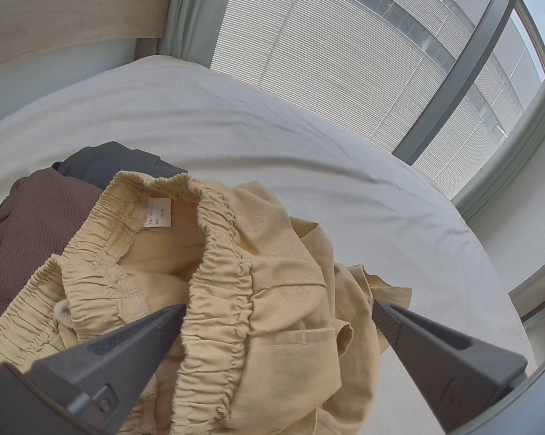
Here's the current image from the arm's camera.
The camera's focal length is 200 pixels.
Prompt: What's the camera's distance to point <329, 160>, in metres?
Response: 0.516 metres

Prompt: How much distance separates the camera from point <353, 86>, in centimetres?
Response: 96.7 centimetres

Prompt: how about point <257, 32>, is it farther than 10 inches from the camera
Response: Yep

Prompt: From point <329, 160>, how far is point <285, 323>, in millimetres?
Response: 495 millimetres

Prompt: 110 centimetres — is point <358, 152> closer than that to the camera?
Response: Yep

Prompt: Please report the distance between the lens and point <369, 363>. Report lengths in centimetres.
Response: 13.2 centimetres

